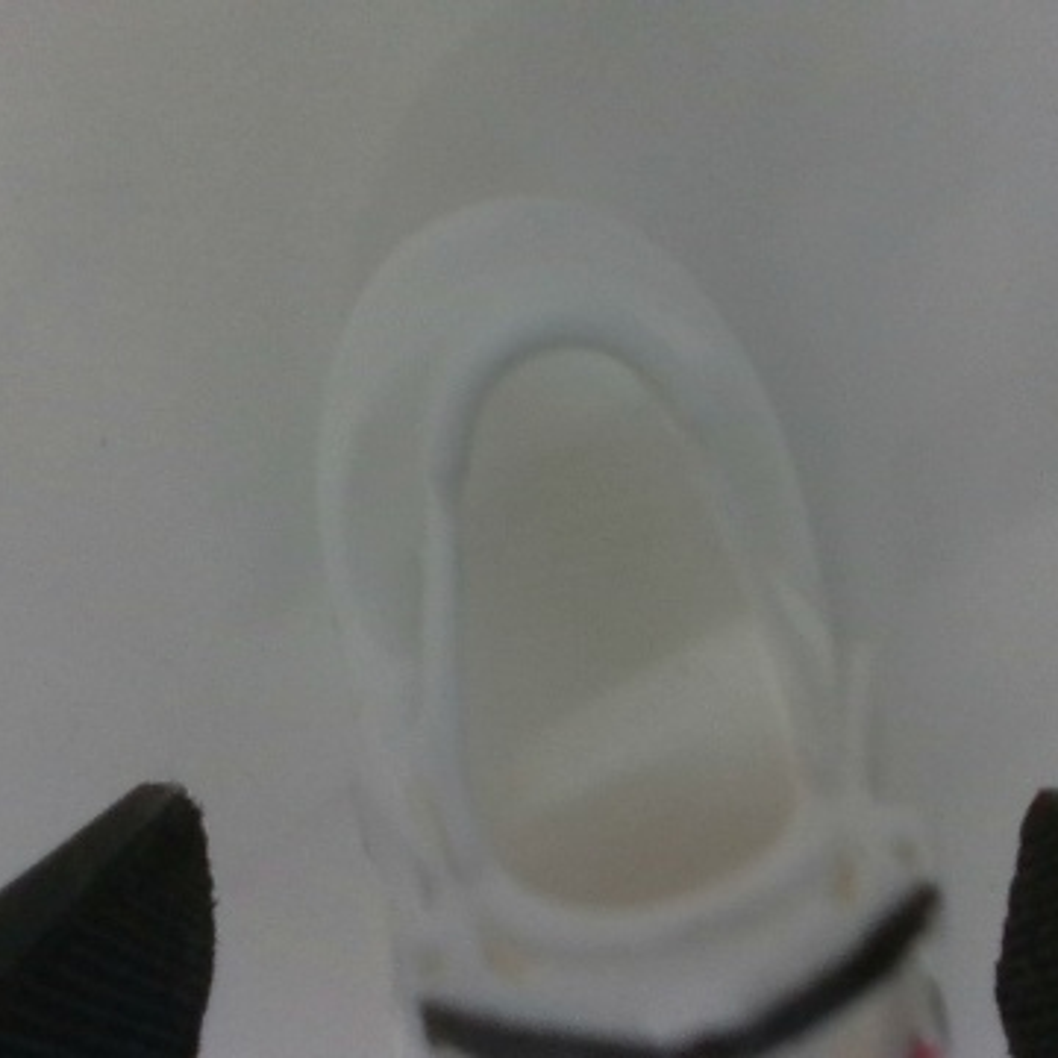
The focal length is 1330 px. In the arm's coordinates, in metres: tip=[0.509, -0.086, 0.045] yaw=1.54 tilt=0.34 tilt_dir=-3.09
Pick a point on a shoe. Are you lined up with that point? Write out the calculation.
Shoe: pixel (586, 592)
Going straight down, the gripper lands at: (608, 796)
Gap right in the picture ≈ -0.003 m
Gap up in the picture ≈ 0.024 m
Picture right, in the arm's axes = (cos(yaw), sin(yaw)) = (cos(1.54), sin(1.54)) = (0.031, 1.000)
Picture up, in the arm's axes = (-sin(yaw), cos(yaw)) = (-1.000, 0.031)
Move = gap right × picture right + gap up × picture up = -0.003 × (0.031, 1.000) + 0.024 × (-1.000, 0.031) = (-0.024, -0.002) m
Goal = tip + move = (0.509, -0.086) + (-0.024, -0.002) = (0.485, -0.088) m
Distance to move = √((-0.024)² + (-0.002)²) = 0.024 m
Lined up (within 0.02 m)? 0.024 ≥ 0.02, so no
